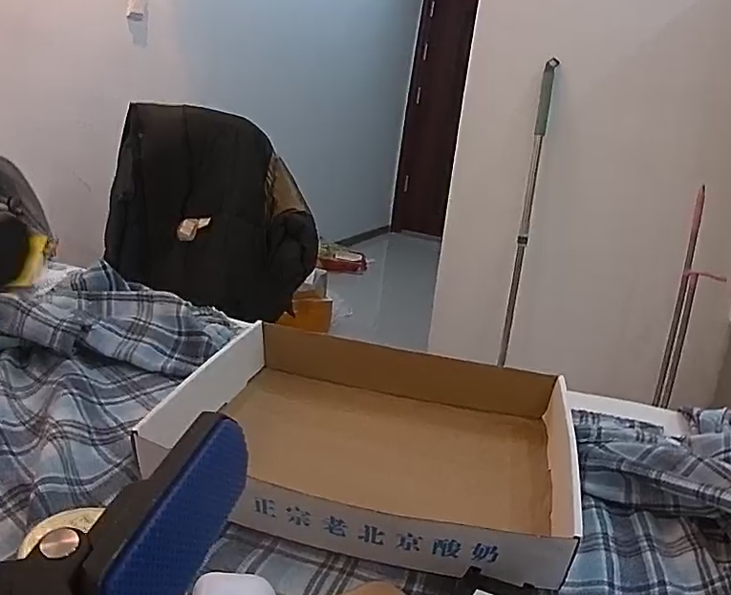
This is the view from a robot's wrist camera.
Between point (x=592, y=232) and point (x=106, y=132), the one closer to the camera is point (x=592, y=232).
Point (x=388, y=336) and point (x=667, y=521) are 2.31 m apart.
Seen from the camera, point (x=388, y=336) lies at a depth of 2.62 m.
